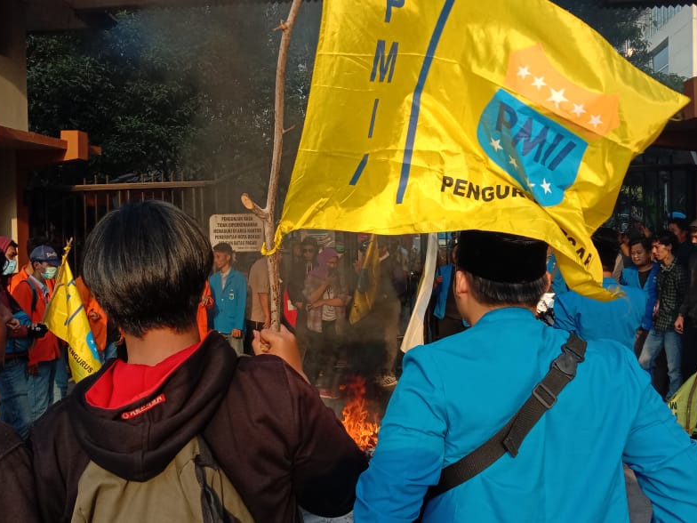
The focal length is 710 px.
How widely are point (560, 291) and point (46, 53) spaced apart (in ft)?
42.6

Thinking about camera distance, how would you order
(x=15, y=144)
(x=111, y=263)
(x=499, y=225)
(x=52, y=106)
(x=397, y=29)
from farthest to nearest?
(x=52, y=106) > (x=15, y=144) > (x=397, y=29) > (x=499, y=225) > (x=111, y=263)

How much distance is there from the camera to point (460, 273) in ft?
6.50

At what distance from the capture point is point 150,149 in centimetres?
1512

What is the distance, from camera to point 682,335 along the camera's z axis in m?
7.42

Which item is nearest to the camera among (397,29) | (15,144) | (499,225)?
(499,225)

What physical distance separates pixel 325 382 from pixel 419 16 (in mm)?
7007

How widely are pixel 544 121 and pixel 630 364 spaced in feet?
2.83

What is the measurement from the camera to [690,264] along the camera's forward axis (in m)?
7.43

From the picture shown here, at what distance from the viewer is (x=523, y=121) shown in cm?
233

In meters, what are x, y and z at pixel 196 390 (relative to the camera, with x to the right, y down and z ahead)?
(-0.31, 0.26, 1.44)

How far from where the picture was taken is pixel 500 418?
5.50 ft

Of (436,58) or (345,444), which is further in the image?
(436,58)

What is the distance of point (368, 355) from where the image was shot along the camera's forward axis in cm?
984

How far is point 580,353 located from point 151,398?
102 centimetres

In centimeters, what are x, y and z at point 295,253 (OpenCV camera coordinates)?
(-79, -11, 1061)

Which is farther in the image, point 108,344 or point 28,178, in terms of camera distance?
point 28,178

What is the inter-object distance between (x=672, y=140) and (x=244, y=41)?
9206 mm

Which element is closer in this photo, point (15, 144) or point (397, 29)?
point (397, 29)

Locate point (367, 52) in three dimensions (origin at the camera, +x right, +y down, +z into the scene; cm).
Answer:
(6, -71, 242)

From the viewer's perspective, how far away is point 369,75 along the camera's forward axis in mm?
2413

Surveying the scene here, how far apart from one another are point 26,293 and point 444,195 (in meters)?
4.90

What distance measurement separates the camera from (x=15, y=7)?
10.4 meters
